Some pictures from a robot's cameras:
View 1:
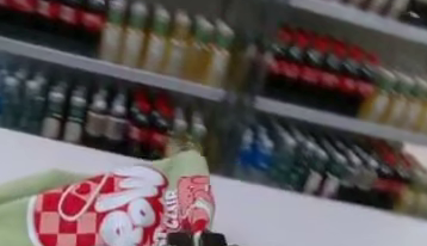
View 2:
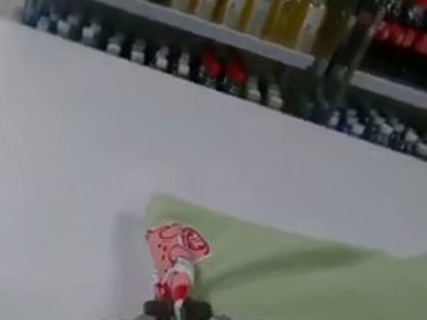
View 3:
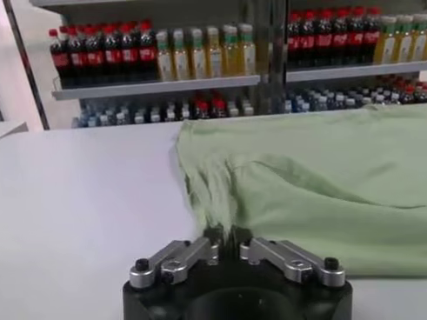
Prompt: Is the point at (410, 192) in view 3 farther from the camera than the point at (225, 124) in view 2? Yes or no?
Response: no

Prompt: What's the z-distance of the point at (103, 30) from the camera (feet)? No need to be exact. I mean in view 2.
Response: about 4ft

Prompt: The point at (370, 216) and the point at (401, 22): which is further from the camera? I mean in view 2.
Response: the point at (401, 22)

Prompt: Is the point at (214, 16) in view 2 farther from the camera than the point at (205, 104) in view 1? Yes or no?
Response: no

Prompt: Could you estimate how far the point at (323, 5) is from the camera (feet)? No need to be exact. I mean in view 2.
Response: about 4ft

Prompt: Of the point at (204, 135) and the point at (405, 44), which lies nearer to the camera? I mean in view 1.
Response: the point at (204, 135)

